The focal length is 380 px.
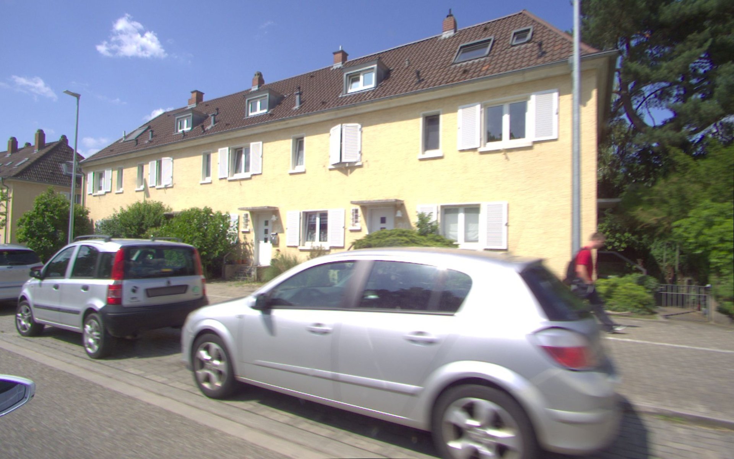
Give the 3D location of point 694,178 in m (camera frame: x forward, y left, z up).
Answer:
(9.48, -8.27, 1.42)

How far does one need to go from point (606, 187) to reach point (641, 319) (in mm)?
16767

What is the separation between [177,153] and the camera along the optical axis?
18968 millimetres

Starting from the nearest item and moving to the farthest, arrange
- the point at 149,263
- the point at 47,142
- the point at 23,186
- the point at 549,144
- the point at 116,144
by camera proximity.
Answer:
the point at 149,263 → the point at 549,144 → the point at 116,144 → the point at 23,186 → the point at 47,142

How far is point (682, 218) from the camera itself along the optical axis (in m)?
9.33

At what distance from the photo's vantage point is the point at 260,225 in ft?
52.7

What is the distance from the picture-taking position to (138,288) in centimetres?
502

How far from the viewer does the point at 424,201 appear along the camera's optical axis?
39.8 ft

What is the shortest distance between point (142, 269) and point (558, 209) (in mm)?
9722

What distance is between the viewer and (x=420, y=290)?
3969 mm

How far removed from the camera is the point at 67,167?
3237 centimetres

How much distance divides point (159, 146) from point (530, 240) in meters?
18.0

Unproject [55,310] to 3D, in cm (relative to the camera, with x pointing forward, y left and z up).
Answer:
(551, 458, -104)

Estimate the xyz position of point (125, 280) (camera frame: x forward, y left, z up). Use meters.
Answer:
(4.96, 3.20, -0.55)

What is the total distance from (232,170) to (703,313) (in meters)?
17.1

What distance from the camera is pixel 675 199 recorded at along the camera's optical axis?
9.81 metres

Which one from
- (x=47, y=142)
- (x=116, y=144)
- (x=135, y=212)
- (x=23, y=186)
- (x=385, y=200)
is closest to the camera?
(x=385, y=200)

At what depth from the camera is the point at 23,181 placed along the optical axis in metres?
29.1

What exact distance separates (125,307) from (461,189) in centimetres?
922

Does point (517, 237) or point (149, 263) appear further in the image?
point (517, 237)

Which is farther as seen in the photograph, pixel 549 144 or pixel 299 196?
pixel 299 196

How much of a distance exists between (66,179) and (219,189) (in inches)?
916
